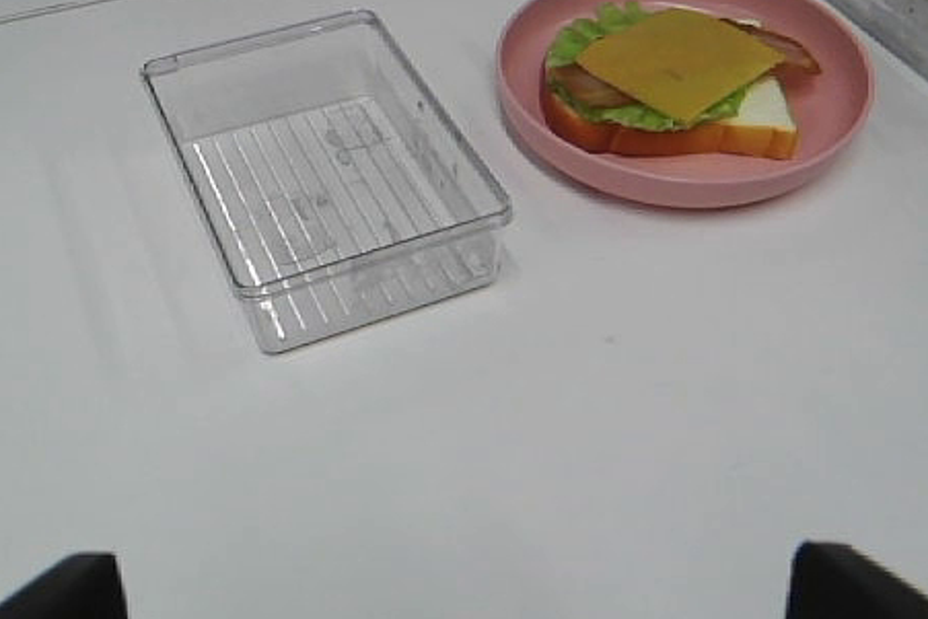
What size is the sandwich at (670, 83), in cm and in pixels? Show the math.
True span ≈ 13.2 cm
Endpoints: (546, 68), (785, 98)
Apparent span = √((785 − 546)² + (98 − 68)²) = 241 px
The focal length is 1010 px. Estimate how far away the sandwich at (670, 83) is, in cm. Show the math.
Distance = focal length × true span / apparent span = 1010 × 13.2 / 241 = 55.3 cm
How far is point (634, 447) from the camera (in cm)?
43.7
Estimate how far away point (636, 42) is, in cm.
57.7
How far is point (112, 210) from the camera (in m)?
0.538
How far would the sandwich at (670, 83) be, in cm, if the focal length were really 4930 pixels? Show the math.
Distance = focal length × true span / apparent span = 4930 × 13.2 / 241 = 270.0 cm
